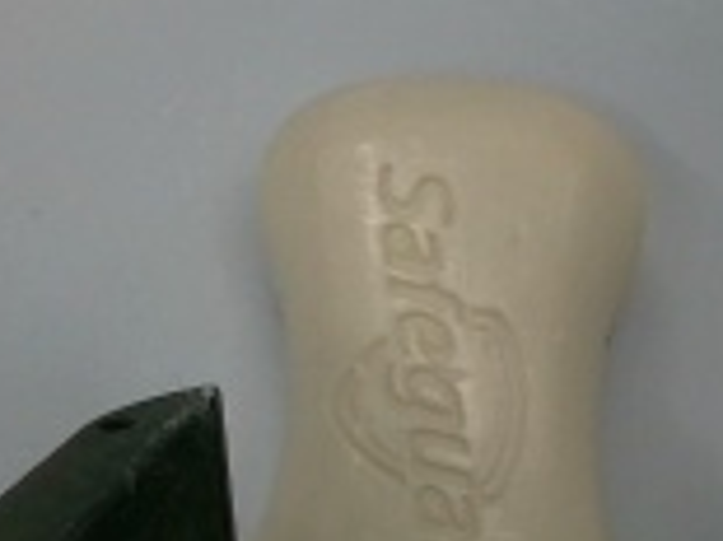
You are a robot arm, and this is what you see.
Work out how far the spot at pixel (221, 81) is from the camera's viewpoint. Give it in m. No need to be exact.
0.16
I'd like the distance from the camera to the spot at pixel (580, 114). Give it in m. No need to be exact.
0.13
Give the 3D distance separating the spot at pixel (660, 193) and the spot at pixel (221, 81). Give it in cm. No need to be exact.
7
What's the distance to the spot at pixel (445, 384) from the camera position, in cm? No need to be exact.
12
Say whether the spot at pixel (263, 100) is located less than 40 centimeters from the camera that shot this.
Yes
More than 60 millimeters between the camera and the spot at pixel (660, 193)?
Yes
